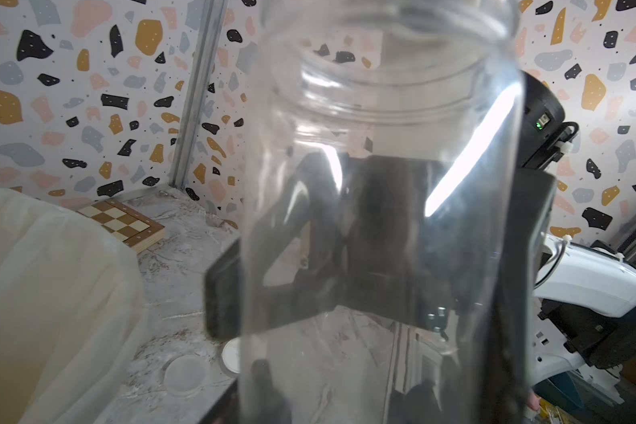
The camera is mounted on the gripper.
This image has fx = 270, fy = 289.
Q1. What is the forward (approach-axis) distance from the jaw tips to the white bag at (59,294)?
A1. 73 mm

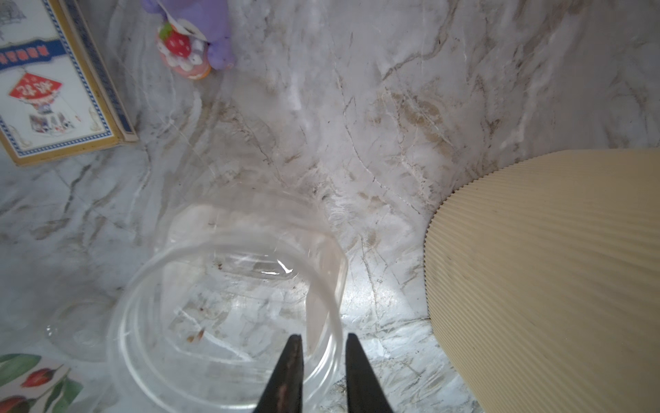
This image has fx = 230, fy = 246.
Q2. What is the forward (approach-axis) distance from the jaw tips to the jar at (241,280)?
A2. 85 mm

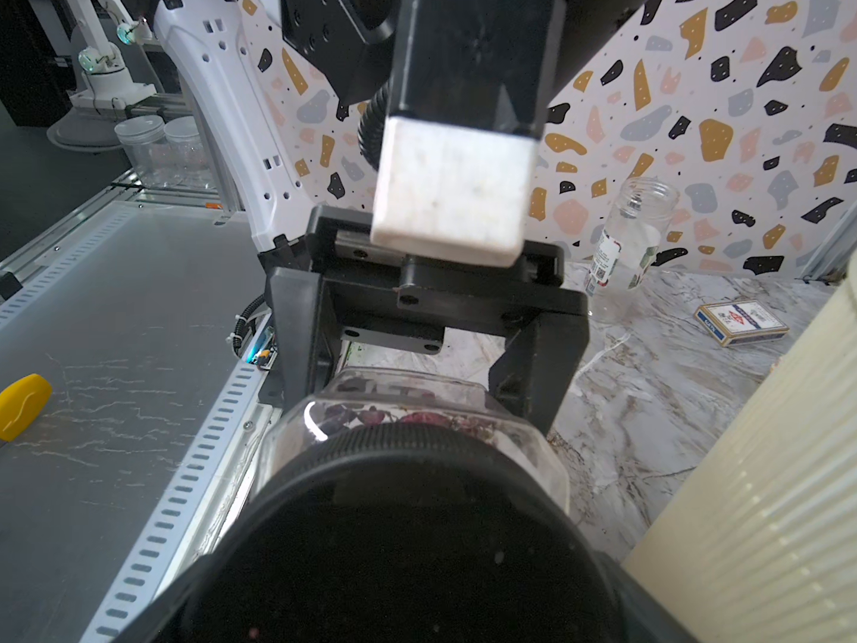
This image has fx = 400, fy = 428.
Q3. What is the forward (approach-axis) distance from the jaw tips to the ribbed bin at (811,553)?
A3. 44 mm

